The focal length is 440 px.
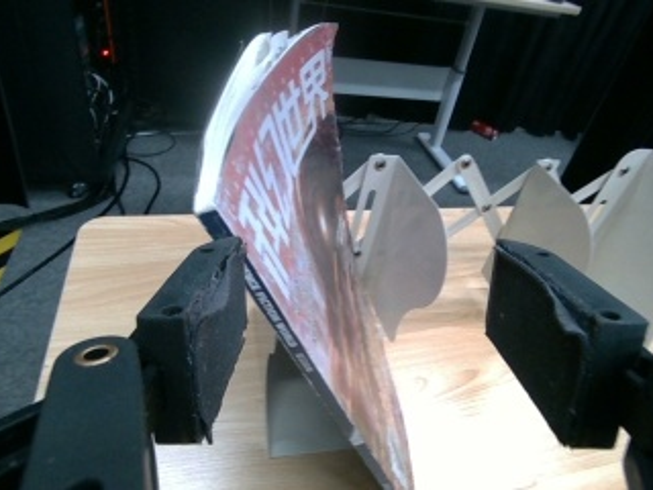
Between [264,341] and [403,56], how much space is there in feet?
6.483

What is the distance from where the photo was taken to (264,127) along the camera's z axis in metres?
0.192

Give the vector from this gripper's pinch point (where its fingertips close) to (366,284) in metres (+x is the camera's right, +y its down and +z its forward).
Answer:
(0.027, 0.029, 0.295)

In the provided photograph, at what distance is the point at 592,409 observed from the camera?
0.070 metres

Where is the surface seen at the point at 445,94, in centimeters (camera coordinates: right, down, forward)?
(52.4, -65.8, 194.4)

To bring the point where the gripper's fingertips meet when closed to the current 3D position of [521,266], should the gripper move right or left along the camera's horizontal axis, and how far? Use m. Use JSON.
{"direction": "right", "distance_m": 0.029}

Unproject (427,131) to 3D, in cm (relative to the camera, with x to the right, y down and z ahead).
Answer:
(52.1, -58.4, 228.6)

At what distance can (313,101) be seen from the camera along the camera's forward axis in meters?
0.260

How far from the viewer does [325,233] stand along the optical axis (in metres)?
0.277

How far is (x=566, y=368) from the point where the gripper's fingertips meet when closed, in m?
0.053

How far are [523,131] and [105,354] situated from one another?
9.144 ft

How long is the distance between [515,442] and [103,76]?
1.717 metres

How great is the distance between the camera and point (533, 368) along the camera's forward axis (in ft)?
0.269

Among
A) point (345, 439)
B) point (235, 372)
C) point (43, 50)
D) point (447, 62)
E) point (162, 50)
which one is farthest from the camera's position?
point (447, 62)

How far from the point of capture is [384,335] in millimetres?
402

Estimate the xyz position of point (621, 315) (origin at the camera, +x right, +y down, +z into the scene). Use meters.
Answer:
(0.045, 0.011, 0.068)

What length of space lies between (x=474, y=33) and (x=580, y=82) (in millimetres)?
957

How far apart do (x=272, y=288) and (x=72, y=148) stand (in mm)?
1459

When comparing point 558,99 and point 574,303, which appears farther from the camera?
point 558,99

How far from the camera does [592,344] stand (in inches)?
2.65

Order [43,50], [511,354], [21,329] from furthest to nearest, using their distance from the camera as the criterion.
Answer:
[43,50]
[21,329]
[511,354]

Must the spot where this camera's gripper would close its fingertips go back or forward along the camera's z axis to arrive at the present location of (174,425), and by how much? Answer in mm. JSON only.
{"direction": "back", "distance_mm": 41}

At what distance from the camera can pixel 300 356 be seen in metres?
0.166

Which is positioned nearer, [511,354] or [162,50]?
[511,354]

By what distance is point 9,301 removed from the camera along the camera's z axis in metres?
1.099

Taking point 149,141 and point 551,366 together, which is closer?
point 551,366

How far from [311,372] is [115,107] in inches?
68.65
